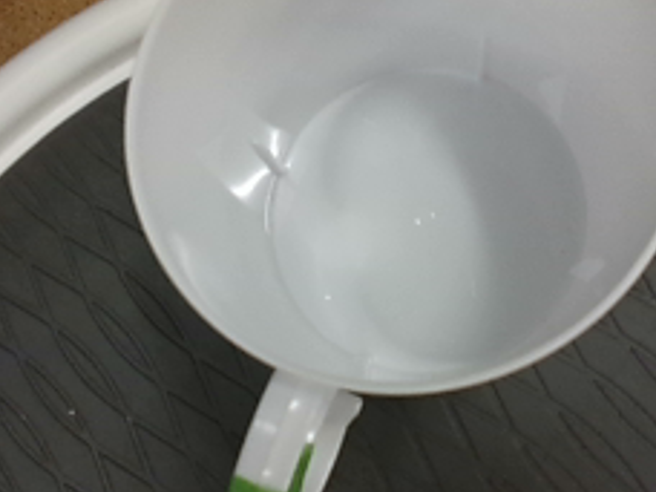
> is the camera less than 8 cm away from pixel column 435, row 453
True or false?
False
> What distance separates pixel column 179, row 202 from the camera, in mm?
128 mm
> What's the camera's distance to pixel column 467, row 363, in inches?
6.7 in
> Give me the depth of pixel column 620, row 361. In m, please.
0.180 m
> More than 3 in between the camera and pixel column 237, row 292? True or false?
True
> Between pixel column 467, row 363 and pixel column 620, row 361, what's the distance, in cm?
3.4 cm
